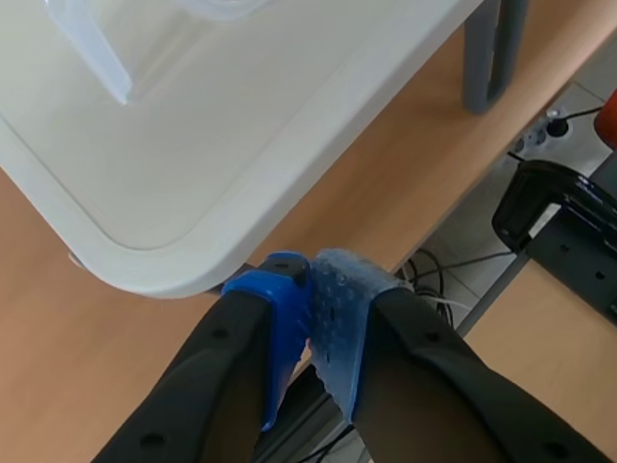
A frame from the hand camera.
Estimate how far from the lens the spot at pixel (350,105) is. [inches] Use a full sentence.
The z-distance from the camera to the spot at pixel (350,105) is 10.8 in.
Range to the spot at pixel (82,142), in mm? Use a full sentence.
Measured from the camera, the spot at pixel (82,142) is 306 mm away.
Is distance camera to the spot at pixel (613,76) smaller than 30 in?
No
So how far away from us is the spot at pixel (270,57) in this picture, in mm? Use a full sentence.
The spot at pixel (270,57) lies at roughly 291 mm from the camera.
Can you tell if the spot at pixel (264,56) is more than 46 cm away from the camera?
No
